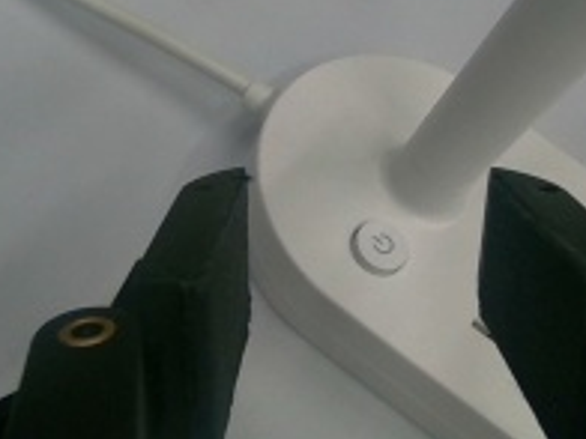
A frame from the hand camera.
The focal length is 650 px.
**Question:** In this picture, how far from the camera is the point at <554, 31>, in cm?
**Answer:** It's about 12.8 cm away.

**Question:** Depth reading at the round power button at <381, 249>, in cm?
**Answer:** About 17.8 cm.

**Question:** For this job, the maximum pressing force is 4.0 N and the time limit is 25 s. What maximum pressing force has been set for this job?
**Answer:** 4.0 N

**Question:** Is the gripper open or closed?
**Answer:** The gripper is open.

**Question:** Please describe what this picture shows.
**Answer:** The picture shows two dark gripper fingers in front of a smooth white base that has a round button bearing a power symbol, a slanted white post and a cable, all resting on a pale surface.

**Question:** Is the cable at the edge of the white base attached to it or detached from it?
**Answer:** The cable is attached to the white base.

